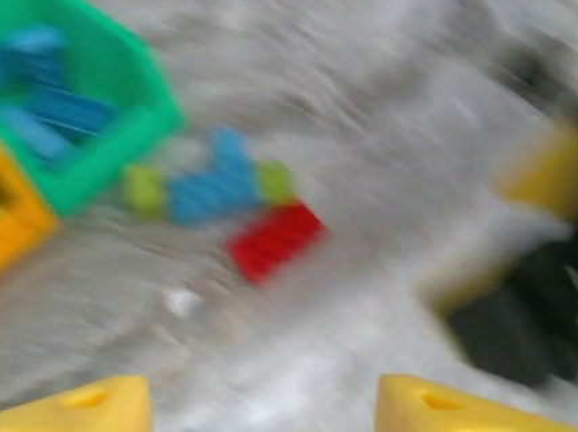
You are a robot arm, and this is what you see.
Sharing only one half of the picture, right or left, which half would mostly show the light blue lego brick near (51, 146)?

left

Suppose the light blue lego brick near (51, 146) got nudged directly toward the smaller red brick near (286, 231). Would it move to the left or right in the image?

right

